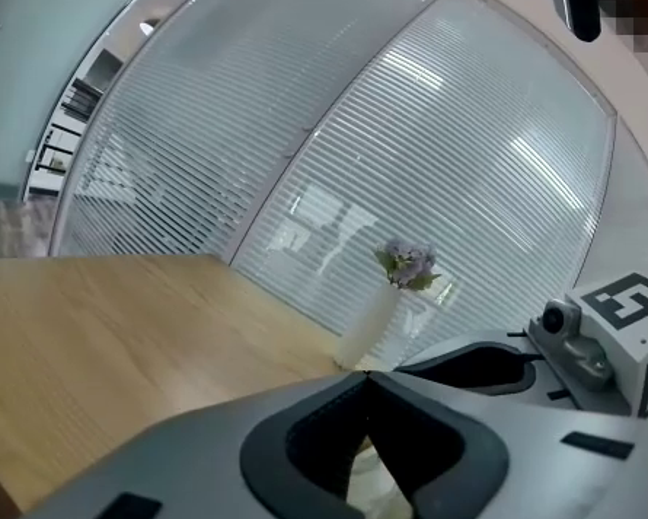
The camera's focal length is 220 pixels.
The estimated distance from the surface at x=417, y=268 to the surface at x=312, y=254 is 31.9 cm.
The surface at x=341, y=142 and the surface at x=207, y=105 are 49.3 cm apart.
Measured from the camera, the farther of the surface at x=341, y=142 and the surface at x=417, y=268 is the surface at x=341, y=142.
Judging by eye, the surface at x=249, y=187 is 63.3 cm from the camera.
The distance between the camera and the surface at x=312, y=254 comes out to 62.6 cm.
